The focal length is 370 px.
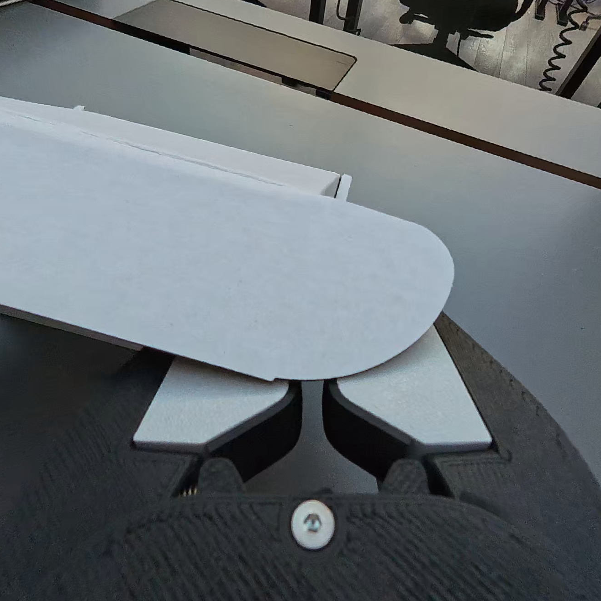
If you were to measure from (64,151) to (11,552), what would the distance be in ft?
0.27

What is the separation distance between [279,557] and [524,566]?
31mm

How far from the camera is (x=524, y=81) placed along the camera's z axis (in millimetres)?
2108

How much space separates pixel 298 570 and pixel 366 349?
0.04 meters

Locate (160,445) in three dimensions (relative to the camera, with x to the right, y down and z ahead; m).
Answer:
(-0.024, 0.025, 0.067)

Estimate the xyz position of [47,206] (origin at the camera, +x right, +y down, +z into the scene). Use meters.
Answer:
(-0.058, -0.022, 0.085)

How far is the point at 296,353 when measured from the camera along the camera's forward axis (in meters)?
0.08

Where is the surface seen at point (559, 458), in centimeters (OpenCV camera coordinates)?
(4.3, 2.6, 6.3)

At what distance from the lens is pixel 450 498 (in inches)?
2.32

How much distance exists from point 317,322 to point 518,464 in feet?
0.14

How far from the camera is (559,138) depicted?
34.8 cm

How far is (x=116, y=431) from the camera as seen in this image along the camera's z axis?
6.9 cm

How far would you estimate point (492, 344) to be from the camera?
0.21 meters

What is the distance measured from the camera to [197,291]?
0.261 feet

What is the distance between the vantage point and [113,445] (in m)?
0.07

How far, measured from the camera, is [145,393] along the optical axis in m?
0.08
